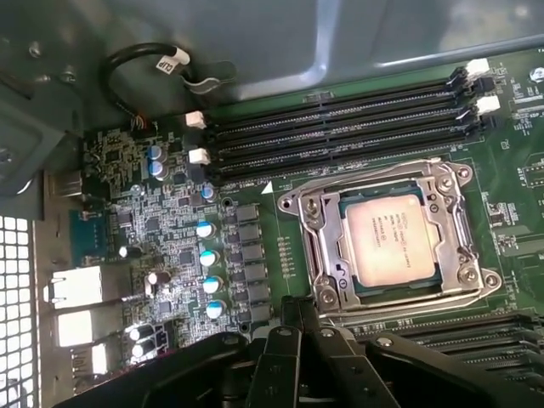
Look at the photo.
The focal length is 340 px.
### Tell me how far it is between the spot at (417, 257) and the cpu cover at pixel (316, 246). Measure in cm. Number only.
4.9

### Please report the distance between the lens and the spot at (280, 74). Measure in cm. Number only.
17.9

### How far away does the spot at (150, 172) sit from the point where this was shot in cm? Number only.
18.9

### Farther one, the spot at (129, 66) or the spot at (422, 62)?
spot at (422, 62)

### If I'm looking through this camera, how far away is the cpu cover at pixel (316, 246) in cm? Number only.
17.1

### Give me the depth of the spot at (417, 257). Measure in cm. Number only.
16.3

